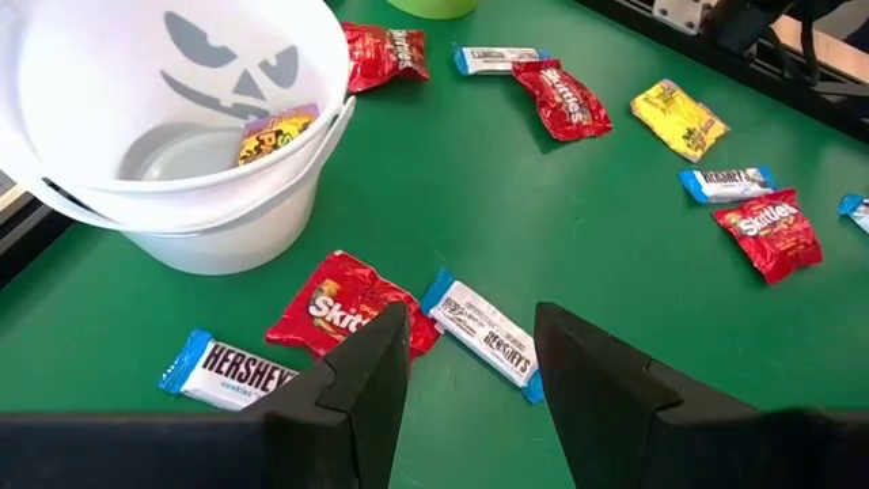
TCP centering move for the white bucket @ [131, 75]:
18 cm left, 6 cm up.
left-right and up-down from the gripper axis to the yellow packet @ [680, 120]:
21 cm right, 3 cm up.
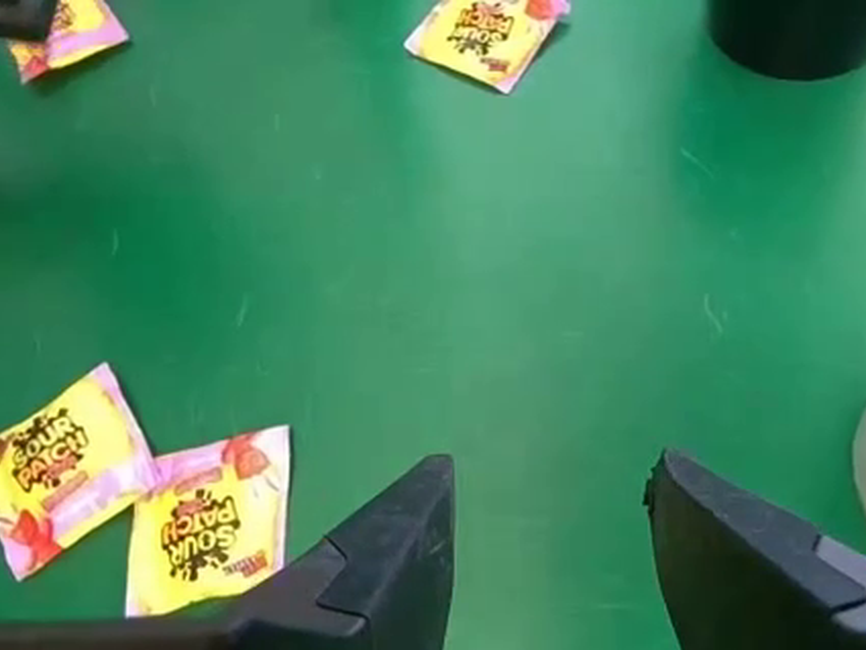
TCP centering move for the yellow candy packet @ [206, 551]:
14 cm left, 13 cm down.
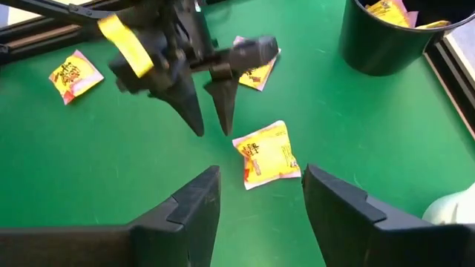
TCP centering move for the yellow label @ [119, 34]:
9 cm left, 6 cm up.
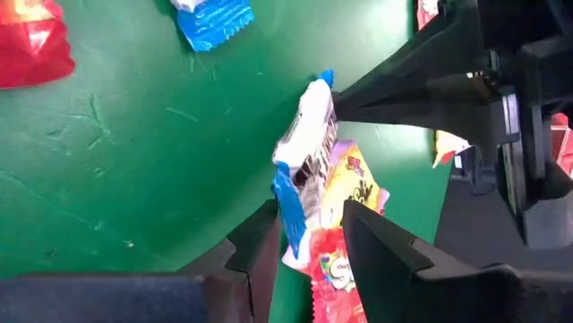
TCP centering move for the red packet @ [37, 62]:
6 cm left, 5 cm up.
